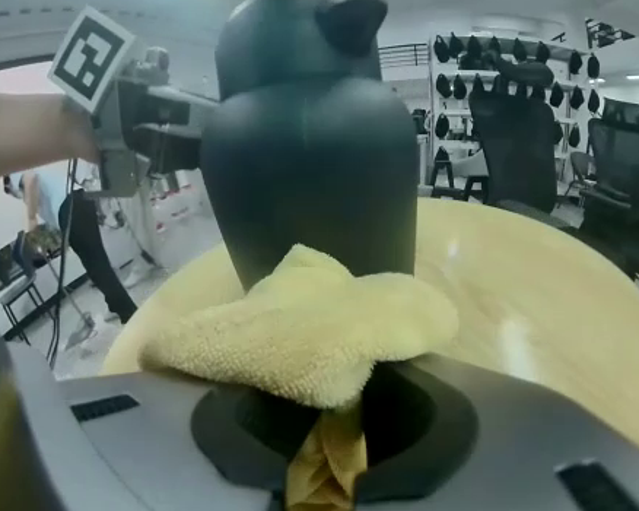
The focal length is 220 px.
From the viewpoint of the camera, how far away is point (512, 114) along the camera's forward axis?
58.5 cm

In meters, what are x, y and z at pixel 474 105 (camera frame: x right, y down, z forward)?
(0.587, -0.559, 0.598)

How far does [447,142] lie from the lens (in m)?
2.00

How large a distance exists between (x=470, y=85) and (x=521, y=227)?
2.50 metres

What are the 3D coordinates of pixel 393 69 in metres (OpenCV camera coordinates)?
(2.363, -6.175, 5.536)

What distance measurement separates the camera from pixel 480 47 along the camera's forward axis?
4.170 feet

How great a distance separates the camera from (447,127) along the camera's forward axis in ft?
6.16

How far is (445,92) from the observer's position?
5.537ft

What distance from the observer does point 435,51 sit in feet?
4.87

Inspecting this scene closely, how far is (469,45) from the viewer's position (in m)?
1.31

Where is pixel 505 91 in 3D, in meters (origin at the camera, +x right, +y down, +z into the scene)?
(0.763, -0.662, 0.568)

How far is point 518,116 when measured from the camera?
58.3 cm

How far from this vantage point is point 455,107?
175.2 centimetres
